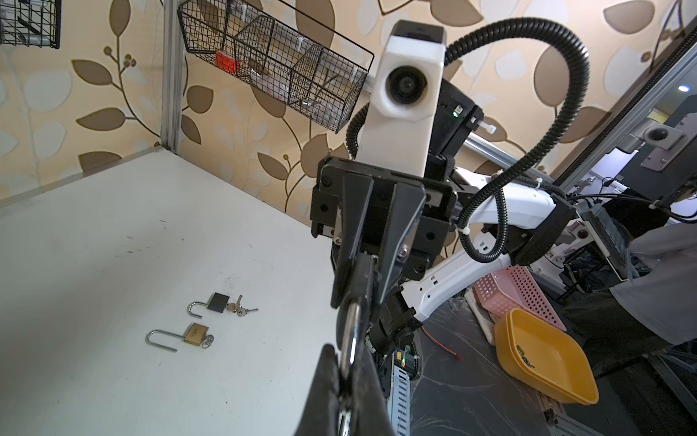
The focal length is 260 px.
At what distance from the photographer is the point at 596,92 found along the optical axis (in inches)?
21.58

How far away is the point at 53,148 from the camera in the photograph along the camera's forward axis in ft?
1.732

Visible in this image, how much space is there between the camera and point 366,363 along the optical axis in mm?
82

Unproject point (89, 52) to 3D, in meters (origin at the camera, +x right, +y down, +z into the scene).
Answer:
(-0.524, -0.314, 0.512)

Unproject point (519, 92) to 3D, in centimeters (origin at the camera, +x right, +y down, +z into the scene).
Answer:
(38.4, -26.5, 57.6)

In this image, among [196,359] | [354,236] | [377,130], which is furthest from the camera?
[196,359]

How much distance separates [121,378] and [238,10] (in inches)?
27.65

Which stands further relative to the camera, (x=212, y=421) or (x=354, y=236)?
(x=212, y=421)

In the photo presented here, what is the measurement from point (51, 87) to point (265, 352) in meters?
0.619

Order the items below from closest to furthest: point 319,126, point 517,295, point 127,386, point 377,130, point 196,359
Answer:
point 377,130 → point 127,386 → point 196,359 → point 319,126 → point 517,295

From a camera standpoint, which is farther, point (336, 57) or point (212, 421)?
point (336, 57)

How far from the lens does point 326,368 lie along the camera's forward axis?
8.0 centimetres

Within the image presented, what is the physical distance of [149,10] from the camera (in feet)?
1.919

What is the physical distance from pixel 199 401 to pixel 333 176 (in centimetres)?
41.1

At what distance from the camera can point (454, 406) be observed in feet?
1.798

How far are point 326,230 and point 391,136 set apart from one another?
0.281ft

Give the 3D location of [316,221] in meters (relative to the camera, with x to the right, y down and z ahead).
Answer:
(-0.025, 0.002, 0.198)

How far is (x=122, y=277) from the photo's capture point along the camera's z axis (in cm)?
46.0

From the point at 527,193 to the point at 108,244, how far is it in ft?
2.425

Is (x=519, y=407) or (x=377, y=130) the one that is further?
(x=519, y=407)

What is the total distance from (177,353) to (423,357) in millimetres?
502

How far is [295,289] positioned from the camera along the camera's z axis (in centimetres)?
59.6

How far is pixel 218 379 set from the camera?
1.350ft
